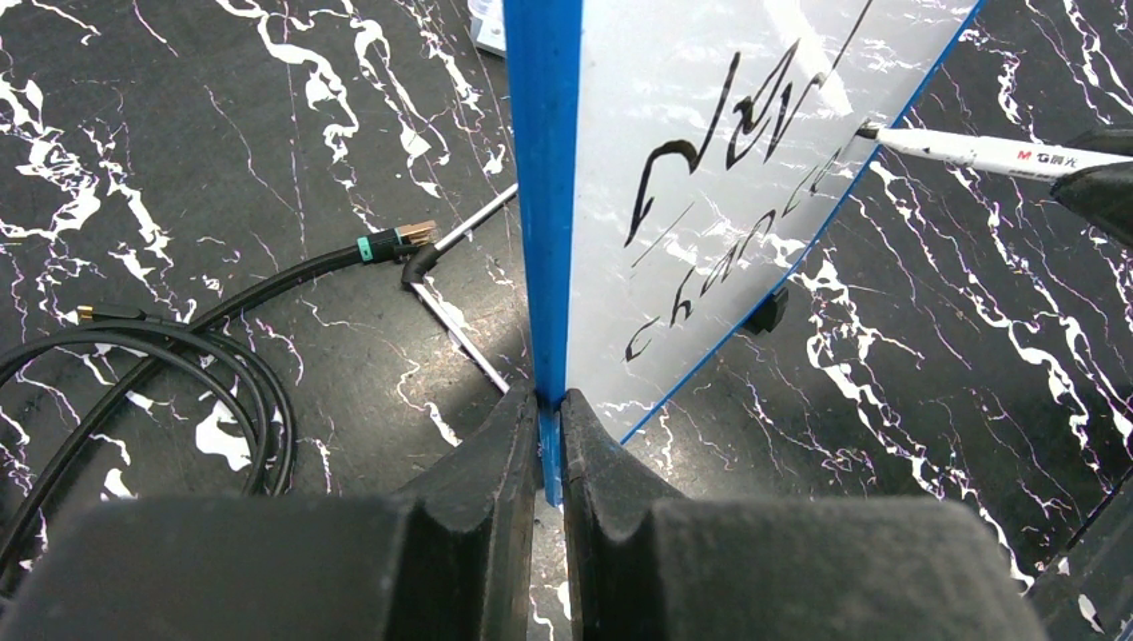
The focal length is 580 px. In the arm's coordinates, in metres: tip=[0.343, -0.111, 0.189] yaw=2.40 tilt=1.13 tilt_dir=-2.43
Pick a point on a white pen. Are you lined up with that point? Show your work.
White pen: pixel (1032, 160)
Going straight down, the gripper lands at: (546, 394)
Error right in the image ≈ 0.145 m
Error up in the image ≈ 0.072 m
Image right, in the arm's axes = (cos(yaw), sin(yaw)) = (cos(2.40), sin(2.40)) = (-0.737, 0.675)
Image up, in the arm's axes = (-sin(yaw), cos(yaw)) = (-0.675, -0.737)
Move = error right × image right + error up × image up = 0.145 × (-0.737, 0.675) + 0.072 × (-0.675, -0.737) = (-0.155, 0.045) m
Target = tip + move = (0.343, -0.111) + (-0.155, 0.045) = (0.188, -0.066) m
Distance to move = √((-0.155)² + 0.045²) = 0.161 m
Lined up (within 0.02 m)? 0.161 ≥ 0.02, so no
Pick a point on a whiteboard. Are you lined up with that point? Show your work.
Whiteboard: pixel (734, 87)
Going straight down, the gripper lands at: (546, 394)
Error right in the image ≈ 0.012 m
Error up in the image ≈ 0.040 m
Image right, in the arm's axes = (cos(yaw), sin(yaw)) = (cos(2.40), sin(2.40)) = (-0.737, 0.675)
Image up, in the arm's axes = (-sin(yaw), cos(yaw)) = (-0.675, -0.737)
Move = error right × image right + error up × image up = 0.012 × (-0.737, 0.675) + 0.040 × (-0.675, -0.737) = (-0.036, -0.021) m
Target = tip + move = (0.343, -0.111) + (-0.036, -0.021) = (0.307, -0.132) m
Distance to move = √((-0.036)² + (-0.021)²) = 0.042 m
Lined up (within 0.02 m)? 0.042 ≥ 0.02, so no
